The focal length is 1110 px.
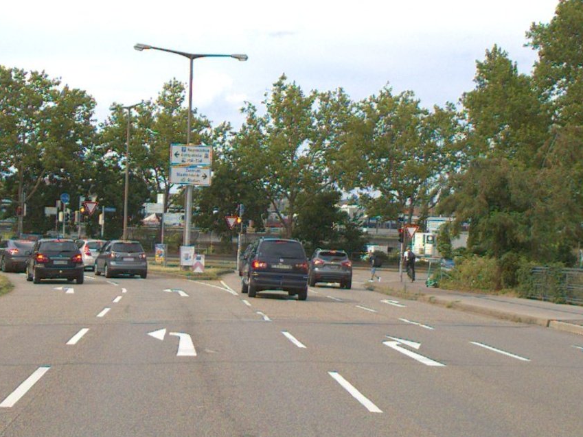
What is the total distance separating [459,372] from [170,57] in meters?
39.4

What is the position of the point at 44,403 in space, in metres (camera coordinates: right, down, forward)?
(-2.18, 1.56, 9.62)

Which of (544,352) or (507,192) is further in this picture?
(507,192)

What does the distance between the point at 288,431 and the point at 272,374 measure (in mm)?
3668

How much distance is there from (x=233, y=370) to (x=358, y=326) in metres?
8.59

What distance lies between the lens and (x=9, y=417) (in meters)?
8.91

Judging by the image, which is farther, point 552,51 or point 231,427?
point 552,51

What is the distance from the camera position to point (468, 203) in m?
41.5

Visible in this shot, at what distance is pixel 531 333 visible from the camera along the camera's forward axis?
21.5 m

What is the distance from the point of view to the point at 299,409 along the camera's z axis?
992 cm

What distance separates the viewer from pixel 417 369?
13.8m

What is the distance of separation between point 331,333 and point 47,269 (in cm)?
2157

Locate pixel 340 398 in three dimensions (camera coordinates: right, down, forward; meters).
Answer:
(0.46, 1.63, 10.53)

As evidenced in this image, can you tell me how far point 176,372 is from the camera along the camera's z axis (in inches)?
484

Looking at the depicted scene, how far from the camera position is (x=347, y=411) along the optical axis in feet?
32.2

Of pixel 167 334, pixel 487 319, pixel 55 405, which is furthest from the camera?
pixel 487 319

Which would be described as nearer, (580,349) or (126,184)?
(580,349)

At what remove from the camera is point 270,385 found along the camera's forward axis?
11312 millimetres

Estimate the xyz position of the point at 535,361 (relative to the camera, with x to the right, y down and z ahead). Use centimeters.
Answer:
(338, 190, 1570)

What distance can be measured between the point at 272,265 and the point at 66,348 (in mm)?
17226

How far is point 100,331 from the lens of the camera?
705 inches

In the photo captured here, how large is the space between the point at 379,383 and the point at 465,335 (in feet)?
27.3

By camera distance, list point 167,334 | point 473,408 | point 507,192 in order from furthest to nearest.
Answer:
point 507,192 > point 167,334 > point 473,408
